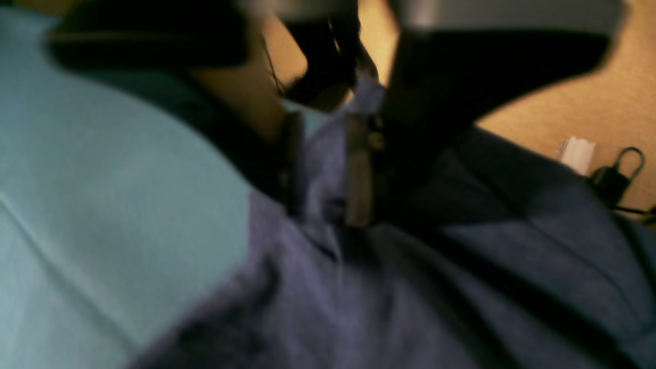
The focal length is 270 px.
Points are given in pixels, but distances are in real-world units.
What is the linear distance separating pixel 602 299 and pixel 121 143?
306 mm

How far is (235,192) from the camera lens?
184 mm

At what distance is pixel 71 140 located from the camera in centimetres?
23.6

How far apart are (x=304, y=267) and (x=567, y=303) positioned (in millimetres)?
112

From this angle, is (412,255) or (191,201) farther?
(191,201)

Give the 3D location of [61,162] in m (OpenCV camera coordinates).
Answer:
(-0.222, -0.019, 0.231)

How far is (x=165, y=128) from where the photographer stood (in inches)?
8.47

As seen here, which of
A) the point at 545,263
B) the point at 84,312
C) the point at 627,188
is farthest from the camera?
the point at 627,188

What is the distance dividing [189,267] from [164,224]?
38mm

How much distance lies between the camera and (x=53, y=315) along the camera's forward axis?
0.621 ft

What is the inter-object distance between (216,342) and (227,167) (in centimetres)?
10.7

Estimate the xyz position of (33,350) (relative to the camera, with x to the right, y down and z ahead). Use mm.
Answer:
(-210, 119, 186)

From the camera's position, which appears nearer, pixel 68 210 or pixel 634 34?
pixel 68 210

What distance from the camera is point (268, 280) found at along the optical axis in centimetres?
13.9

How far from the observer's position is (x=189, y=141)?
0.206 metres

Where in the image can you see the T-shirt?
(410, 297)

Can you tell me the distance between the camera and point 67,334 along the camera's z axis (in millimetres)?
182

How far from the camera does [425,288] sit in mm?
116
